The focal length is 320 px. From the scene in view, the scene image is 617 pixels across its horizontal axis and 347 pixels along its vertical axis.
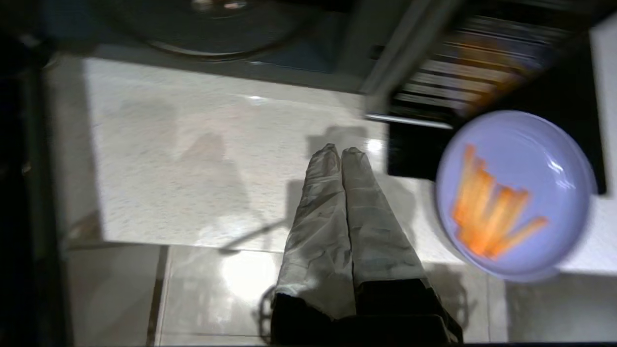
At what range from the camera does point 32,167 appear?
346 millimetres

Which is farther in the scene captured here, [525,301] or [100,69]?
[525,301]

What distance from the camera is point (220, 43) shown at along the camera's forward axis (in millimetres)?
343

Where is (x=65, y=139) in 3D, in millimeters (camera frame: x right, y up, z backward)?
(-287, 41, -373)

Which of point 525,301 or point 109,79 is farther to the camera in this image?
point 525,301

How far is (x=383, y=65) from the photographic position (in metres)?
0.308

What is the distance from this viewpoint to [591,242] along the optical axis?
1.348ft

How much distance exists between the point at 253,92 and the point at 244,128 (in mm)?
49

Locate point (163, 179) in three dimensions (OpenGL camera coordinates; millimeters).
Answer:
(-170, -7, -375)

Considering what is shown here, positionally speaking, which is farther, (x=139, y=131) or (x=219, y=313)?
(x=219, y=313)

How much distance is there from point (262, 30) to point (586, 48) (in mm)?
483

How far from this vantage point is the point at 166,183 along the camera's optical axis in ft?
1.228

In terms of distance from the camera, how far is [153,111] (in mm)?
389

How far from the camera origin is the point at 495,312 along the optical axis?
1.328 metres

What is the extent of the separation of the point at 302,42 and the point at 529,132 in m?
0.310

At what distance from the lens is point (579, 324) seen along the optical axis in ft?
4.387

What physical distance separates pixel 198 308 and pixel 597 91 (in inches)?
49.39

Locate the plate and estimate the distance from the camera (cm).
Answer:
[543,142], 40.8 cm
